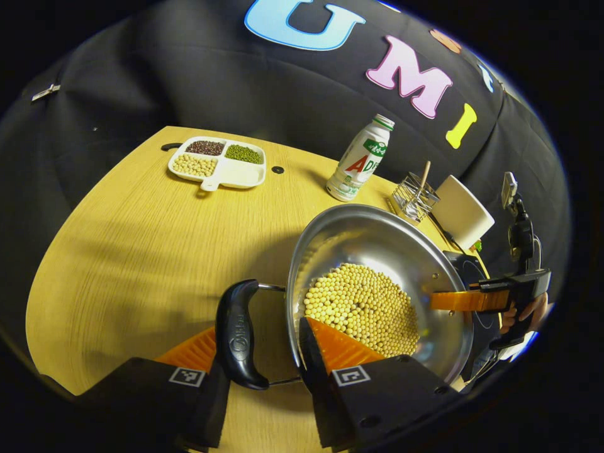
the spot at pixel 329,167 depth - 51.5 cm
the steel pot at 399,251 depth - 27.5 cm
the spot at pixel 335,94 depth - 43.6 cm
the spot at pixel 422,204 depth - 42.6 cm
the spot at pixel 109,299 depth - 10.4 cm
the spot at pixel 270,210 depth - 28.6 cm
